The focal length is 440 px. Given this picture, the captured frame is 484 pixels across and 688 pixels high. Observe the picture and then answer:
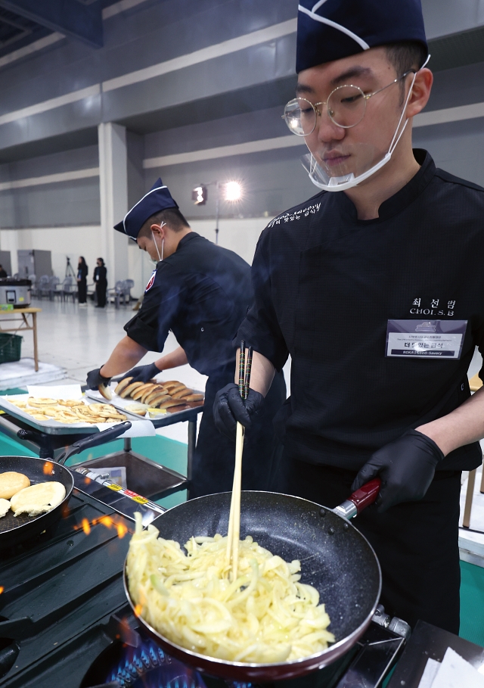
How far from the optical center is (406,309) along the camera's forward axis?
1.01 m

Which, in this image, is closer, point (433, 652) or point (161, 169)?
point (433, 652)

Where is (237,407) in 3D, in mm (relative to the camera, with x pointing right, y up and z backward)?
(-10, -153, -1060)

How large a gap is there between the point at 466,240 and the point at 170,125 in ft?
40.7

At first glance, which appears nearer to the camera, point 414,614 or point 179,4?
point 414,614

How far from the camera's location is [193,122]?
37.4 feet

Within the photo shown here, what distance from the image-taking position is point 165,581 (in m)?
0.72

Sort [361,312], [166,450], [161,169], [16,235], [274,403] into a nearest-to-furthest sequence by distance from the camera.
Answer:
[361,312] → [274,403] → [166,450] → [161,169] → [16,235]

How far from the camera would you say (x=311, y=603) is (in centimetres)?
74

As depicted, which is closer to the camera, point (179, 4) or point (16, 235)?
point (179, 4)

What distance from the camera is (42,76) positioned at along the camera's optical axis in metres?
12.5

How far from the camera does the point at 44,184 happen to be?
15484mm

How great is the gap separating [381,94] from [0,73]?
16.7m

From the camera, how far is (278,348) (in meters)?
1.34

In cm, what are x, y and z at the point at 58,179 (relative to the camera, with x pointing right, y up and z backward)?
(-625, 562, -1495)

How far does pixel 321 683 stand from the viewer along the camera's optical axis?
66 centimetres

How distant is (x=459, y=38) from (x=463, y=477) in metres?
6.77

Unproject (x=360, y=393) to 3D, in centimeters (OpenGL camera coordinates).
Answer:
(28, -12, -105)

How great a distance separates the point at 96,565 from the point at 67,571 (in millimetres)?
53

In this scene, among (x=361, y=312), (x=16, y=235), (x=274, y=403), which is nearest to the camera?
(x=361, y=312)

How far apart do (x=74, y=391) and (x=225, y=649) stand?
189cm

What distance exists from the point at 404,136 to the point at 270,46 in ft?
28.3

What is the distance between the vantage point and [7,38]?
1216cm
